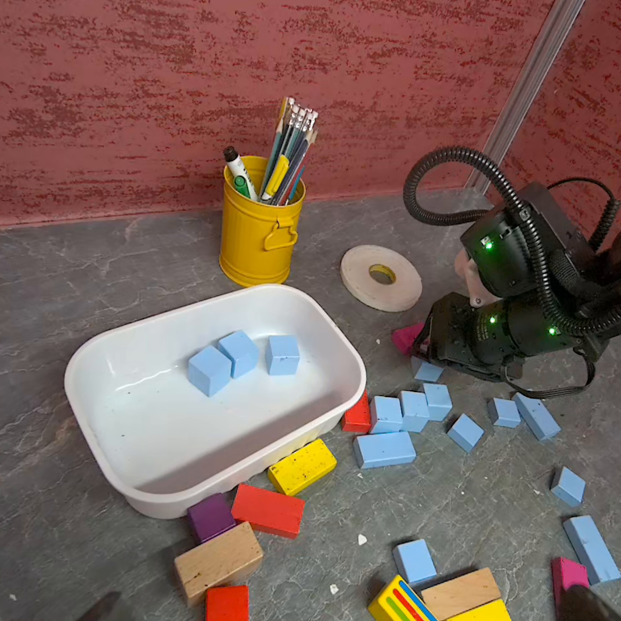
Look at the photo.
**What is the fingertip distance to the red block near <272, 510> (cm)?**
approx. 29.3 cm

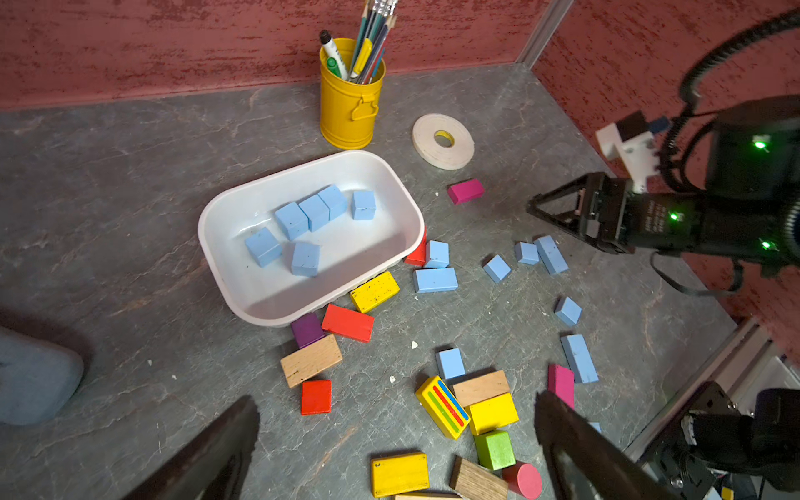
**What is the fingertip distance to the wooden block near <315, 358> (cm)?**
approx. 23.5 cm

